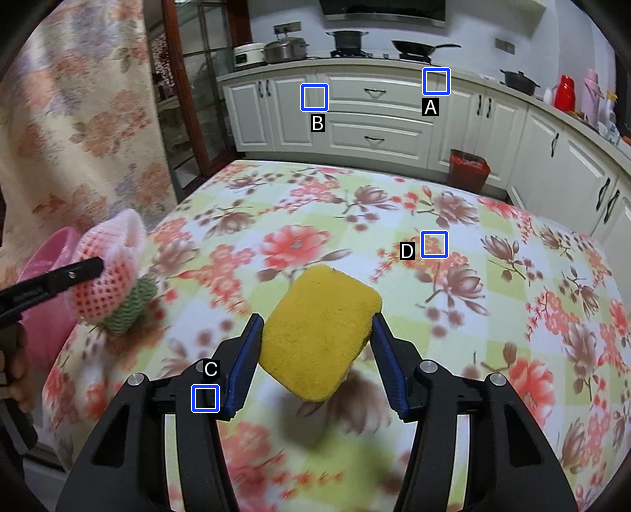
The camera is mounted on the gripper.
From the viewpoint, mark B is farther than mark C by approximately 49 inches.
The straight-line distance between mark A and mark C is 61 inches.
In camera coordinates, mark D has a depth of 10 inches.
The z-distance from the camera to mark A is 38 inches.
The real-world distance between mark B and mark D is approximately 58 inches.
